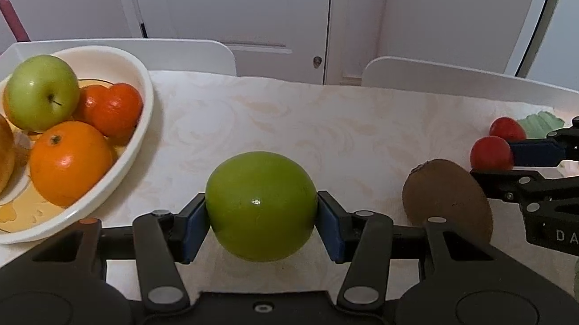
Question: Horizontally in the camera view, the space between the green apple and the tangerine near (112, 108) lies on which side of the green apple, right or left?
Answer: left

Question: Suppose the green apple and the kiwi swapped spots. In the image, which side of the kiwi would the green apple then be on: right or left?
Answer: right

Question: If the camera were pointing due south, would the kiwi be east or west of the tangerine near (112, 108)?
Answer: west

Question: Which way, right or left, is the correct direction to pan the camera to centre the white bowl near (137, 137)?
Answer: left

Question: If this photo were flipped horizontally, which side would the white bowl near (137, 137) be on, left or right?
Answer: right

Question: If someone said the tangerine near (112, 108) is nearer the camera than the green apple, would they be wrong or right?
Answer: wrong

